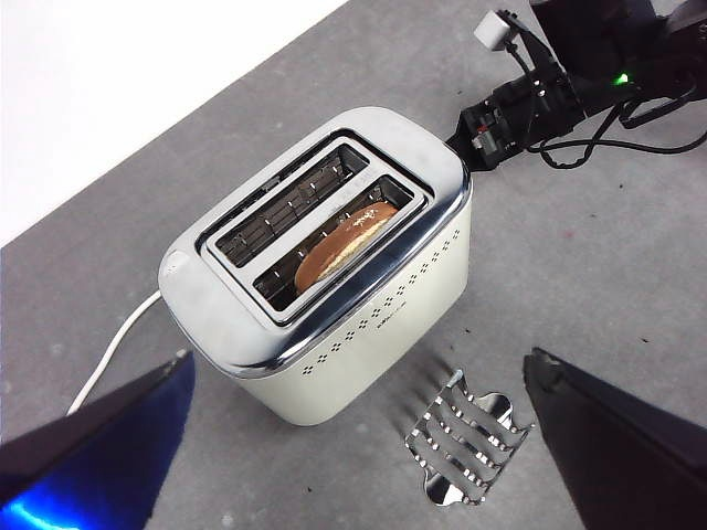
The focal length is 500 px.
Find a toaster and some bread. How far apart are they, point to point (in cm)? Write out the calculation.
Toaster: at (305, 352), depth ≈ 34.8 cm
Bread: at (337, 247), depth ≈ 37.4 cm
Offset in the image plane ≈ 7.7 cm
Depth offset = 37.4 - 34.8 = 2.6 cm
Straight-line distance = sqrt(offset in the image plane^2 + depth offset^2) = sqrt(7.7^2 + 2.6^2) = 8.1 cm
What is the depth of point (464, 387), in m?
0.486
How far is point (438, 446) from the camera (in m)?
0.464
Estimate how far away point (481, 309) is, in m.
0.523
